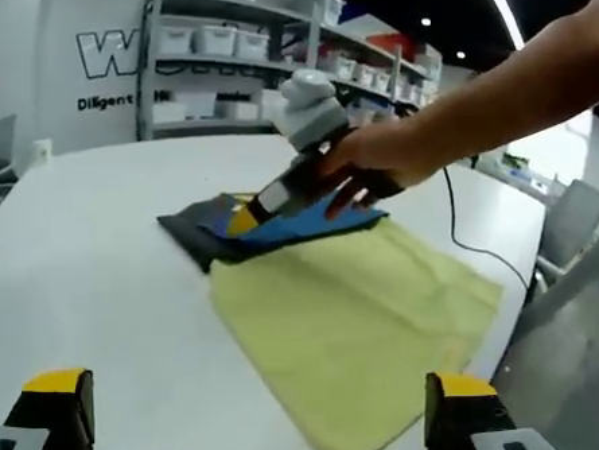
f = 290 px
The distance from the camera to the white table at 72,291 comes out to 219 mm.
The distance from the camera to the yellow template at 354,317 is 264 mm.
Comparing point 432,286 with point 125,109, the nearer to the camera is point 432,286.
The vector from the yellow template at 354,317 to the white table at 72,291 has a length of 291 mm.
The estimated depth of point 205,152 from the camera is 821 mm.
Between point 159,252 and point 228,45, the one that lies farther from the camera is point 228,45.
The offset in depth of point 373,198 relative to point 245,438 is 184 mm.
